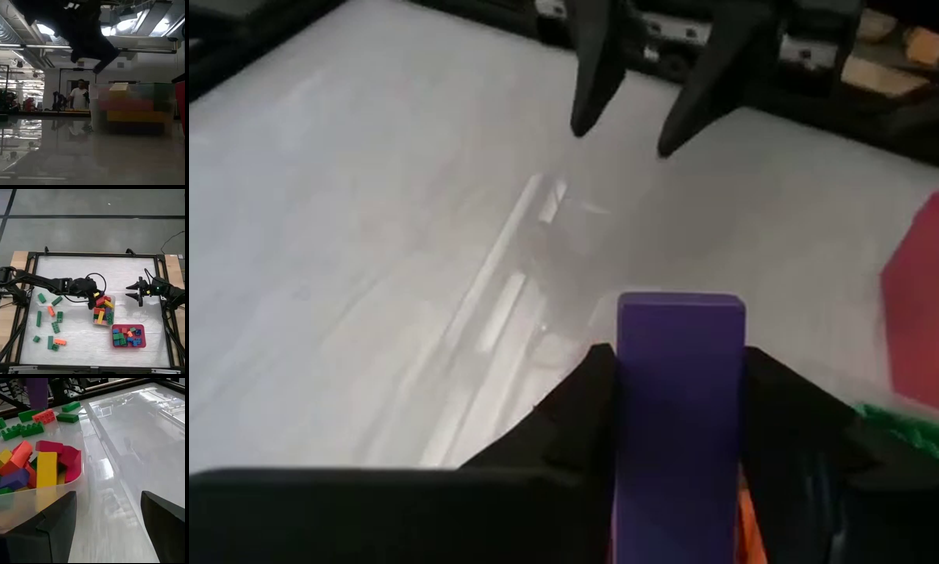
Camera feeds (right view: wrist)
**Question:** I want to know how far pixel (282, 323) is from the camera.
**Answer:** 28.7 cm

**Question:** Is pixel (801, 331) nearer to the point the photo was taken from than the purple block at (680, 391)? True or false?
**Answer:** false

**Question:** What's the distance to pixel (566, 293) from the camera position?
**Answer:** 31.5 cm

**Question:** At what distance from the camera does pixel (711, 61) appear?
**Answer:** 24.2 cm

